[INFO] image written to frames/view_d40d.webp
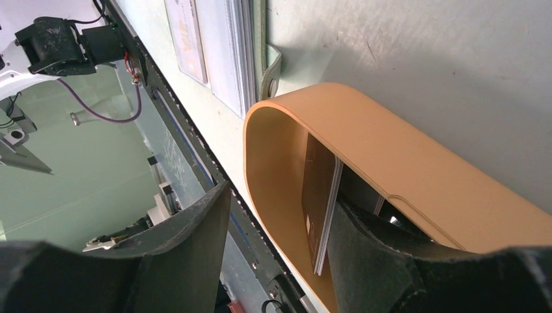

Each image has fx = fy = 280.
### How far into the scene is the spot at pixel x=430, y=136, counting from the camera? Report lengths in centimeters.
Approx. 11.1 cm

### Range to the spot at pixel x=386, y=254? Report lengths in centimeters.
Approx. 6.4 cm

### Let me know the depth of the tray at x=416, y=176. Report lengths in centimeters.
Approx. 8.8 cm

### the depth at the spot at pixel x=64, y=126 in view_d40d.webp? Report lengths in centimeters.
Approx. 130.9 cm

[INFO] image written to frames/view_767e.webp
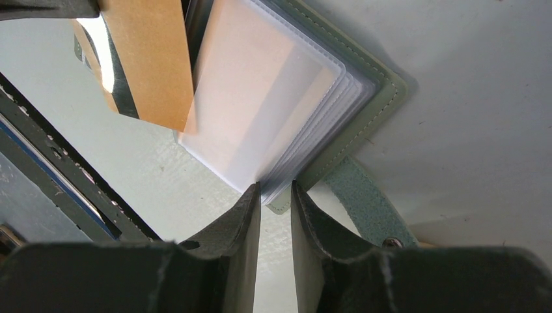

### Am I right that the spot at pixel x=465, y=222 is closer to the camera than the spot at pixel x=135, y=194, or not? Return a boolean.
True

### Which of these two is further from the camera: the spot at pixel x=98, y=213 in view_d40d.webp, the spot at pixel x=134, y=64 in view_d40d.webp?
The spot at pixel x=98, y=213 in view_d40d.webp

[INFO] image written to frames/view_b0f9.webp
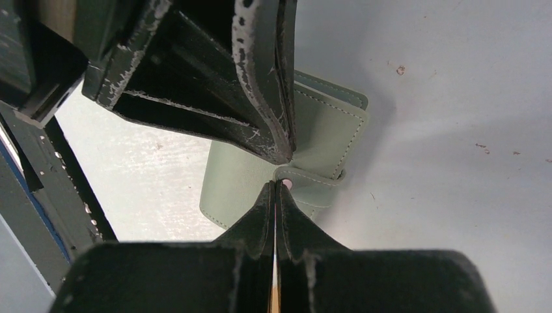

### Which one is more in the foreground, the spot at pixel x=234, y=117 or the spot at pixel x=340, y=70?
The spot at pixel x=234, y=117

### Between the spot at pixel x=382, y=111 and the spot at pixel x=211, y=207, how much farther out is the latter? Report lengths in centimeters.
Approx. 3.7 cm

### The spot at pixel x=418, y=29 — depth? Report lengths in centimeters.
Approx. 13.0 cm

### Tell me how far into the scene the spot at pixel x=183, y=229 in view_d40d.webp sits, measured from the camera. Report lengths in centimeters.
Approx. 8.5 cm

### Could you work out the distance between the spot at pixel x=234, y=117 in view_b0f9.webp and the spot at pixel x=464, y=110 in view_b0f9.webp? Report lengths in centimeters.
Approx. 11.4 cm

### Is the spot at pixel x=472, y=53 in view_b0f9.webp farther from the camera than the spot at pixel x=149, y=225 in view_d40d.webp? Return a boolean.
False

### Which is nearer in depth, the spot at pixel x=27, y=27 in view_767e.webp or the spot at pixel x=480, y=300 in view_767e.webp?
The spot at pixel x=480, y=300 in view_767e.webp

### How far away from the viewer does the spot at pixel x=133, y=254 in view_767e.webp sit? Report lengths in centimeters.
Approx. 3.2 cm

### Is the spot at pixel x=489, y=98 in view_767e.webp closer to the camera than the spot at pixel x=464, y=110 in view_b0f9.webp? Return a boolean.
True

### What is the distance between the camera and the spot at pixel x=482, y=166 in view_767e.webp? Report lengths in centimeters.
Approx. 10.8 cm

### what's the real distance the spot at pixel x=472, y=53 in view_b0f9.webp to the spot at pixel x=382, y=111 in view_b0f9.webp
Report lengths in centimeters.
Approx. 4.7 cm

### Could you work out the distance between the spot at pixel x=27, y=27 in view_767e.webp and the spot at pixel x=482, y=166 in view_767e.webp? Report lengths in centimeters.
Approx. 27.2 cm

